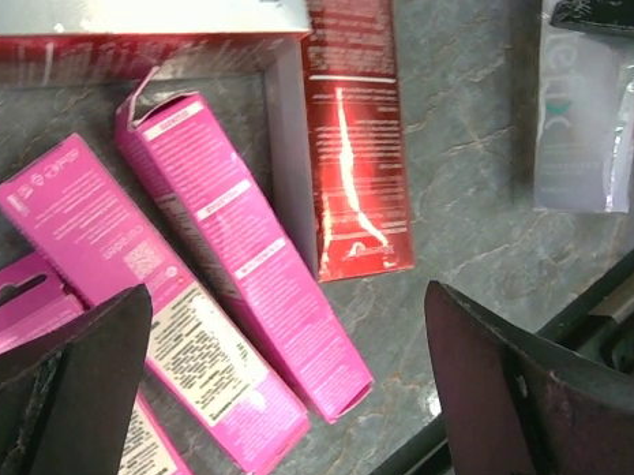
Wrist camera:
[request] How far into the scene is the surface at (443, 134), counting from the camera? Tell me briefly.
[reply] Relative to the camera, the surface at (443, 134) sits at a depth of 0.334 m.
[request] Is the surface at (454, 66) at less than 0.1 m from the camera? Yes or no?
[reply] No.
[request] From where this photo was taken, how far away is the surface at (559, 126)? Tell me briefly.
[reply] Along the camera's viewing axis, the surface at (559, 126) is 0.343 m out.
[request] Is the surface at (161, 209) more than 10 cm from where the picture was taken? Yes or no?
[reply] Yes.
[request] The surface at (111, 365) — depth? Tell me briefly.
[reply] The z-distance from the camera to the surface at (111, 365) is 0.115 m.
